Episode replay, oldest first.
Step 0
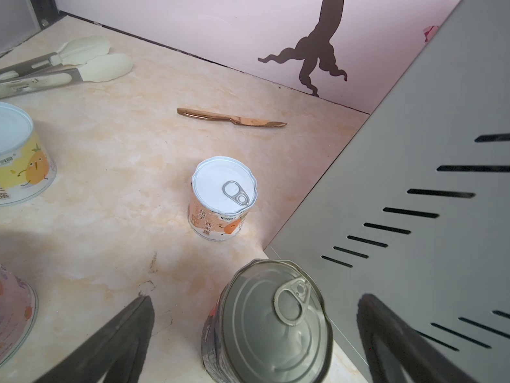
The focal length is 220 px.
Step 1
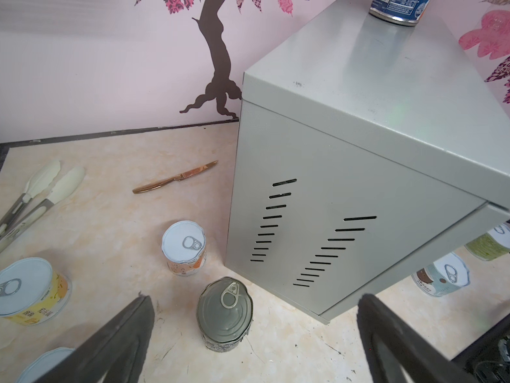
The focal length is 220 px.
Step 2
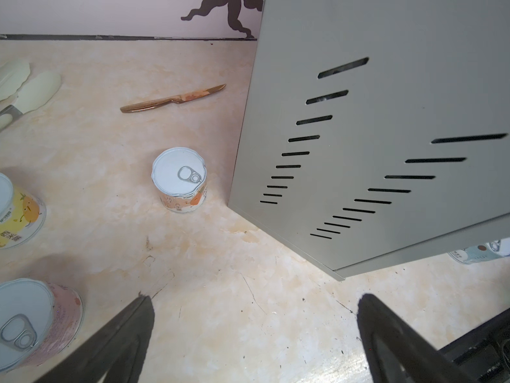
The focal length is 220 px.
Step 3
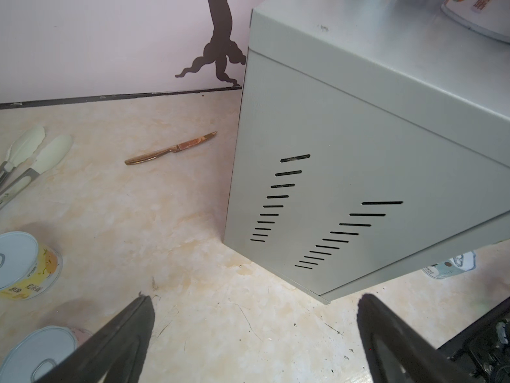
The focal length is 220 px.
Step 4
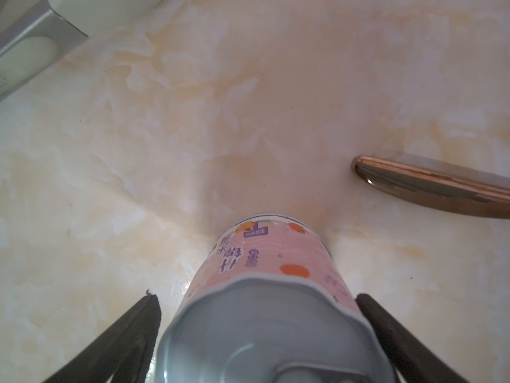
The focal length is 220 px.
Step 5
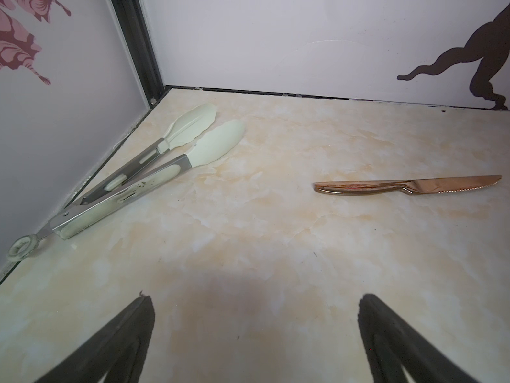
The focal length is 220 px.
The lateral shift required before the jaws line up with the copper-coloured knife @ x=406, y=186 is 17.3 centimeters right.
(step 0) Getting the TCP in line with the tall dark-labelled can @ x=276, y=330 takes 1.5 centimeters right and 4.4 centimeters down.
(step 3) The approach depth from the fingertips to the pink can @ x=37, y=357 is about 7.9 centimeters.
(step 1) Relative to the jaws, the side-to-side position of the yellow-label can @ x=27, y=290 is 31.4 centimeters left.
